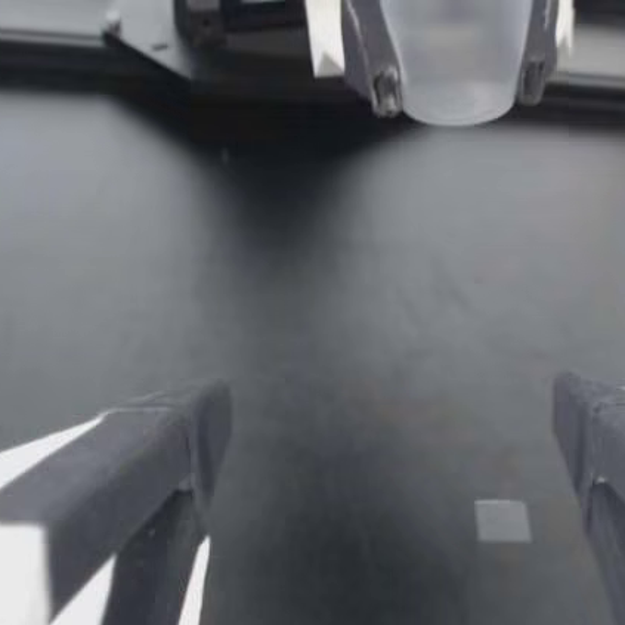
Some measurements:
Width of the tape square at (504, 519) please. 1.9 centimetres
